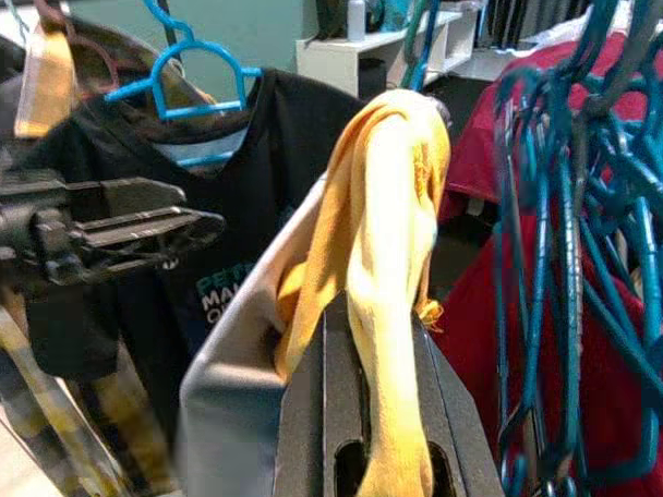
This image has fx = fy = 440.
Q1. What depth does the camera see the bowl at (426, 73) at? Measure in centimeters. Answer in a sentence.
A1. This photo doesn't show any bowl.

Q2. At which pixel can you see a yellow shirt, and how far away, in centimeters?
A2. (398, 263), 8.2 cm

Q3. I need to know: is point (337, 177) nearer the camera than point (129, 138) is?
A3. Yes.

